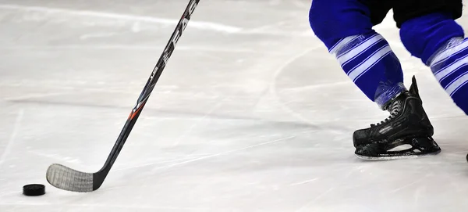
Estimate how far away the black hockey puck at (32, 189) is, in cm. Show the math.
Opposite edges: (22, 189), (45, 189)
Actual size ≈ 7.9 cm
Size in pixels = 45 - 22 = 23 px
Focal length ≈ 2640 px
Distance from the camera = focal length × actual size / size in pixels = 2640 × 7.9 / 23 = 906.8 cm
